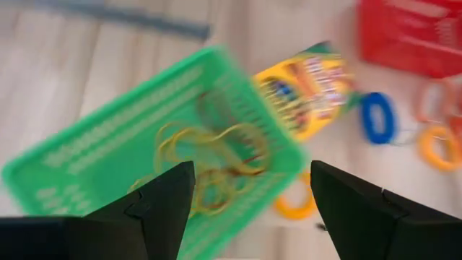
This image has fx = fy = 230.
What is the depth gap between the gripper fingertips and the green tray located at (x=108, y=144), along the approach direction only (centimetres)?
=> Around 6.4 cm
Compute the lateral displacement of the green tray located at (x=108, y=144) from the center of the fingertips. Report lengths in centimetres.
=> Left by 10.4 cm
